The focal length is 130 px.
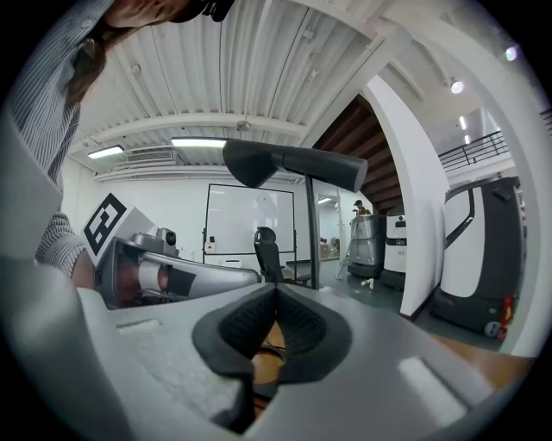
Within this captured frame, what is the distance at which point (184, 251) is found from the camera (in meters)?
2.371

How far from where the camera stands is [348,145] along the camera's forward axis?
6.192 feet

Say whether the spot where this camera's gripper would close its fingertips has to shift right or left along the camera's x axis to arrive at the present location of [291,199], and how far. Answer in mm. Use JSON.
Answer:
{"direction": "right", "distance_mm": 203}

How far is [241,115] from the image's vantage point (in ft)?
5.455

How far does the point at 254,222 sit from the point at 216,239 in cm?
53.2

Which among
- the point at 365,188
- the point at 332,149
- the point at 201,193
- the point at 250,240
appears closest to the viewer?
the point at 250,240

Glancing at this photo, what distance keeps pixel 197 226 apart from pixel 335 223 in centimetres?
392.3

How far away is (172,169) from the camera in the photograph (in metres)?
2.385

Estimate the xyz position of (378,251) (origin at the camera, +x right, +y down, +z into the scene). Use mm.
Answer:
(1642, 508, 1794)

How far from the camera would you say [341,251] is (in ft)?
11.272

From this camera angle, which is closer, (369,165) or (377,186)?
(369,165)

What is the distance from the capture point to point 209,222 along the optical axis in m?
1.472

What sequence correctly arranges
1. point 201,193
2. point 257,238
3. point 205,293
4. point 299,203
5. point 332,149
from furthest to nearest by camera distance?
point 299,203, point 201,193, point 332,149, point 257,238, point 205,293

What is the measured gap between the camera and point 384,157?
164.0 centimetres

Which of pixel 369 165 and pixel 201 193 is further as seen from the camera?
pixel 201 193

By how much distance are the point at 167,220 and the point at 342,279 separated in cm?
391.6

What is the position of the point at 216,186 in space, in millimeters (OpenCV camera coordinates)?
(-792, -432, 1543)

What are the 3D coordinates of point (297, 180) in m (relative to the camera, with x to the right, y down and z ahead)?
(0.540, -1.075, 3.401)

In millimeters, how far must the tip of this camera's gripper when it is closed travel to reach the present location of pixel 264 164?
215

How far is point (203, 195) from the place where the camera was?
9.460ft

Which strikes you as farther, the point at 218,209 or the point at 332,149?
the point at 332,149

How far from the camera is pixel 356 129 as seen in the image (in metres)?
1.624

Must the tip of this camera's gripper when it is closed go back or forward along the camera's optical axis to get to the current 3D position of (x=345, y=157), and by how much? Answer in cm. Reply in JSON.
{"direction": "forward", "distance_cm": 3.8}

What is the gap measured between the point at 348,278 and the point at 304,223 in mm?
1857

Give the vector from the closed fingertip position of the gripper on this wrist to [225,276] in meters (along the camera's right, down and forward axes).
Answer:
(-0.038, -0.004, -0.003)

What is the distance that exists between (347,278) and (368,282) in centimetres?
66.7

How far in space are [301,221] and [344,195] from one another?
1.557 metres
